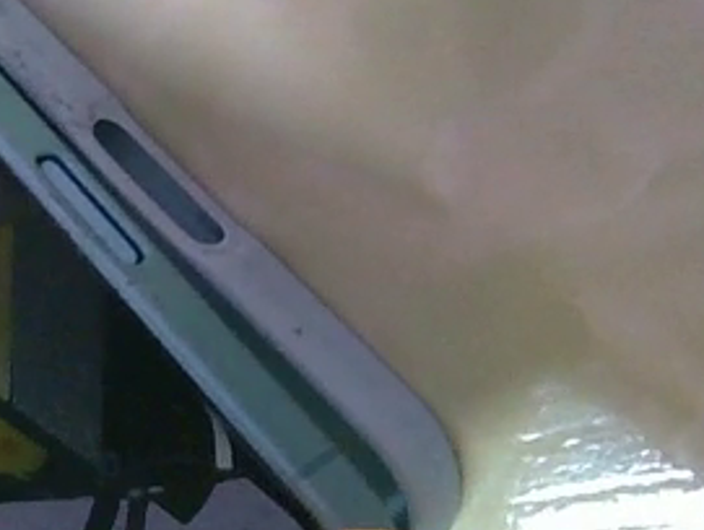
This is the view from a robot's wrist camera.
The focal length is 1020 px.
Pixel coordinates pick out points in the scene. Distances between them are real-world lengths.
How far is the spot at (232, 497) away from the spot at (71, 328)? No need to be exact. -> 3 centimeters
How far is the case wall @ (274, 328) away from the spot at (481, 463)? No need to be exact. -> 3 centimeters
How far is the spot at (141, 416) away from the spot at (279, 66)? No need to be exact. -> 4 centimeters
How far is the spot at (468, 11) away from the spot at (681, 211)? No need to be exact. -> 3 centimeters
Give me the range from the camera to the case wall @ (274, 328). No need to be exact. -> 11 centimeters
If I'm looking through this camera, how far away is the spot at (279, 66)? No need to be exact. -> 11 centimeters
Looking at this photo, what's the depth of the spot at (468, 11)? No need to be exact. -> 10 centimeters
